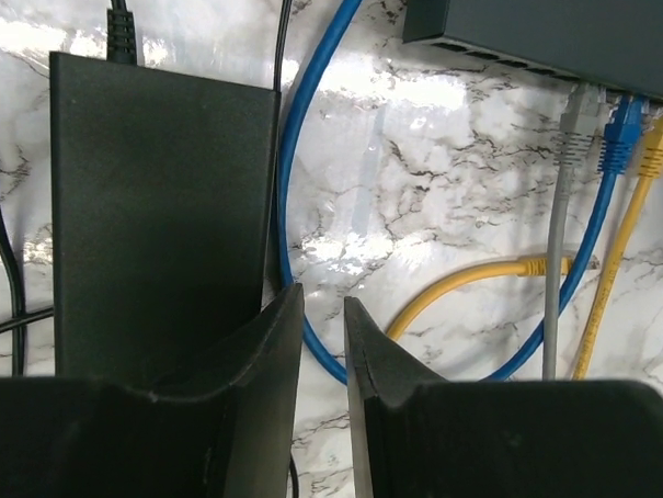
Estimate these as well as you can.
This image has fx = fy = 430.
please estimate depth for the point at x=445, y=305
approx. 21.0 cm
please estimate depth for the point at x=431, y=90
approx. 17.4 cm
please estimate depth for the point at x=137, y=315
approx. 12.4 cm
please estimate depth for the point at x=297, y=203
approx. 17.0 cm
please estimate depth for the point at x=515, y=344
approx. 23.5 cm
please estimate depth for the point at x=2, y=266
approx. 14.4 cm
